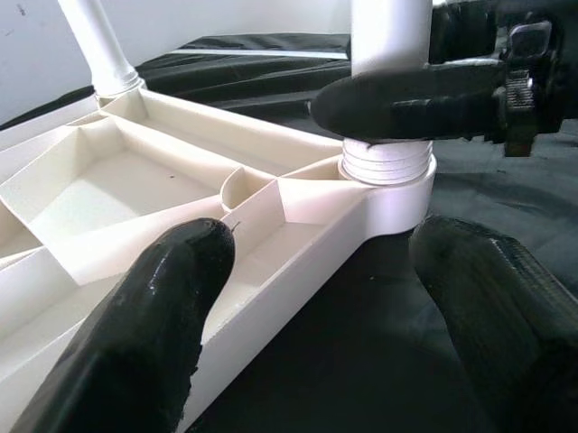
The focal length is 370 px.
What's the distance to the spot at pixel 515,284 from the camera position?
6.4 cm
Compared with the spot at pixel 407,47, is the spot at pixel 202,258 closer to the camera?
yes
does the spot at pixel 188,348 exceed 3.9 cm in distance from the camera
yes
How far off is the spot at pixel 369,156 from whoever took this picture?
18.1 cm
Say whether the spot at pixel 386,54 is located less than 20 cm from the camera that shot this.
yes
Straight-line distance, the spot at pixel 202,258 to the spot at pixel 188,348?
1.9 cm
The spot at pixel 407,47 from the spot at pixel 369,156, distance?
5.1 cm
